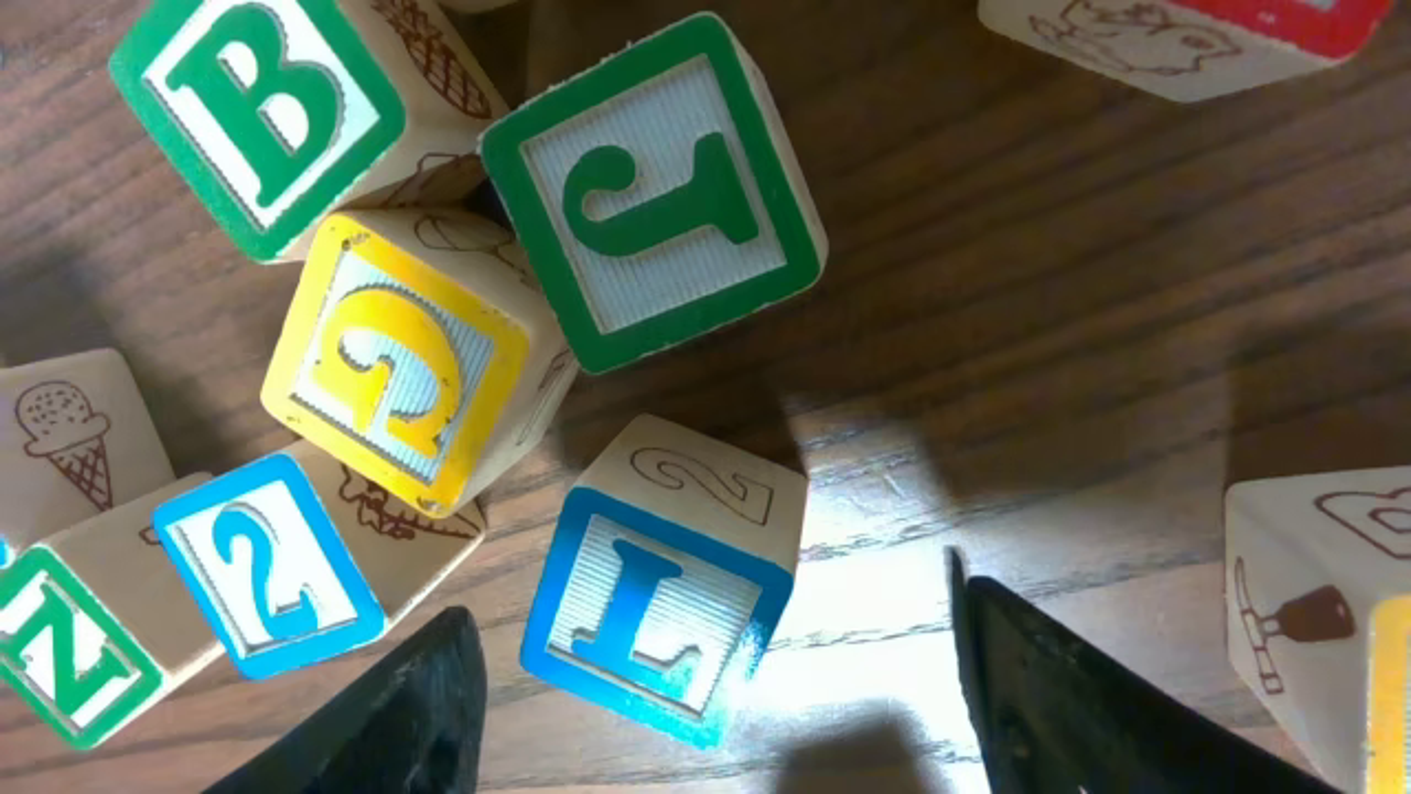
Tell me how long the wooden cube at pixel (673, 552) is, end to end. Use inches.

Best guess, 1.6 in.

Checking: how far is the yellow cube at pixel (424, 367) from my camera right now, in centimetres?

About 8.8 cm from the camera.

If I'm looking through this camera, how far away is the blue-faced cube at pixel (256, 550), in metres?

Maybe 0.100 m.

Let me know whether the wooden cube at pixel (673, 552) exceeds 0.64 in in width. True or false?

True

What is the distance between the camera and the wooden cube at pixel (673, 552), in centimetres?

It's about 8.7 cm away.

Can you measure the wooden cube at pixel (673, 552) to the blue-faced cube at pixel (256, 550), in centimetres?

My estimate is 6.1 cm.

